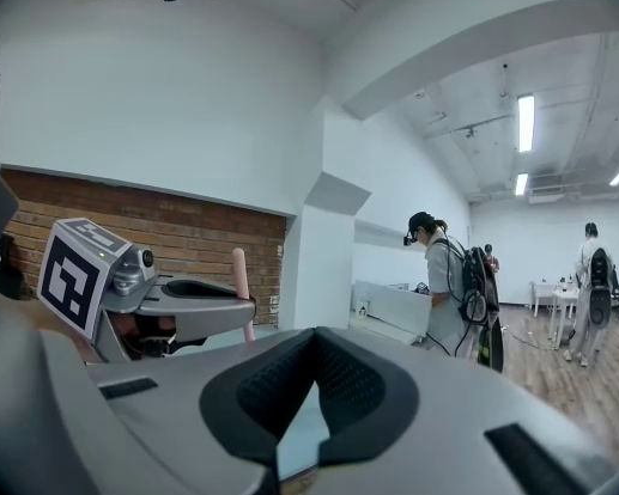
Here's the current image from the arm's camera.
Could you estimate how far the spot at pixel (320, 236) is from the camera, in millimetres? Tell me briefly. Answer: 1022 millimeters or so.
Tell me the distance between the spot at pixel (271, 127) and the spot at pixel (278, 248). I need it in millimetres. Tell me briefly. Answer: ~707 millimeters
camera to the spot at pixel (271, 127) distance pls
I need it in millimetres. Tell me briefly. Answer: I'd say 880 millimeters.
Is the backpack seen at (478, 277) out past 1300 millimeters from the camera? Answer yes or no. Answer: no
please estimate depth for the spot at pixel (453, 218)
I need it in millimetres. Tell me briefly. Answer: Roughly 2737 millimeters from the viewpoint.
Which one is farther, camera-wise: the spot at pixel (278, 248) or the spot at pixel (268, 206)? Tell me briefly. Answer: That would be the spot at pixel (278, 248).
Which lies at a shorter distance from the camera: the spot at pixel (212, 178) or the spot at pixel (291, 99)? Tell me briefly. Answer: The spot at pixel (212, 178) is closer.
